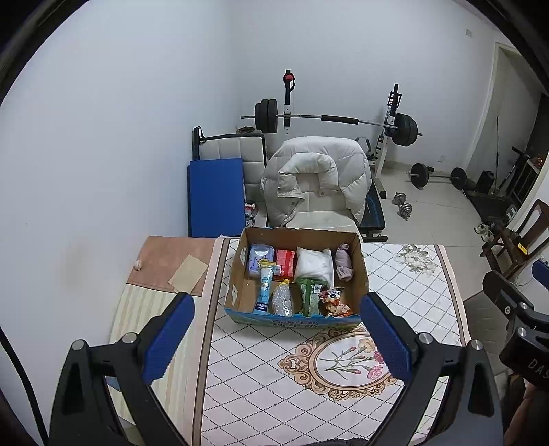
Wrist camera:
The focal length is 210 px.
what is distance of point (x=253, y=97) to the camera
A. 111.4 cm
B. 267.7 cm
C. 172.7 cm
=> C
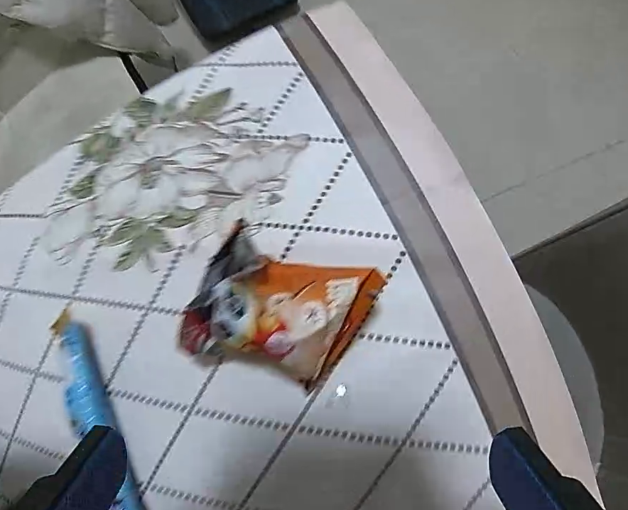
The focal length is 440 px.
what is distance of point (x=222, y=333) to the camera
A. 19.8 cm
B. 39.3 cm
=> A
